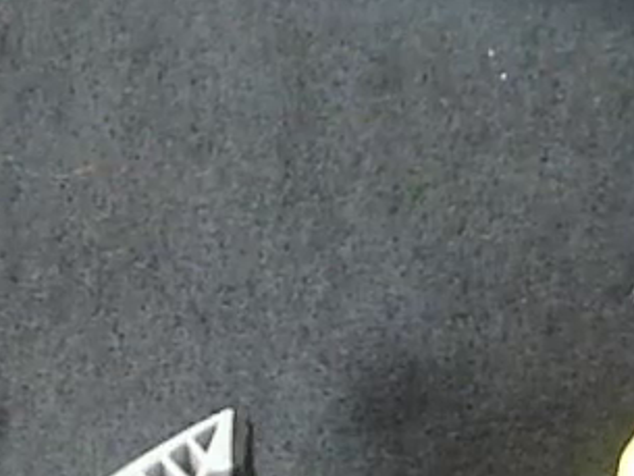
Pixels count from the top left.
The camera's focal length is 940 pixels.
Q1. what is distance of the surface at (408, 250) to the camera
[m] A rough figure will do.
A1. Depth: 0.14 meters.

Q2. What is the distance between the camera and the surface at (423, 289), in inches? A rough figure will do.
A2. 5 inches from the camera.

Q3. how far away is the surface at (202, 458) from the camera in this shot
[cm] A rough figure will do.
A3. Somewhere near 11 centimeters.

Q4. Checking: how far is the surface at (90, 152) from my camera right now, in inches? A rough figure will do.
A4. It's about 6 inches away.

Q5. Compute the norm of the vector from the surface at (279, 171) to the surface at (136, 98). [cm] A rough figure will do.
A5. 3 centimeters or so.

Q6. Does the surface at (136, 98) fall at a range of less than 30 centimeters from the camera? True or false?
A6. true

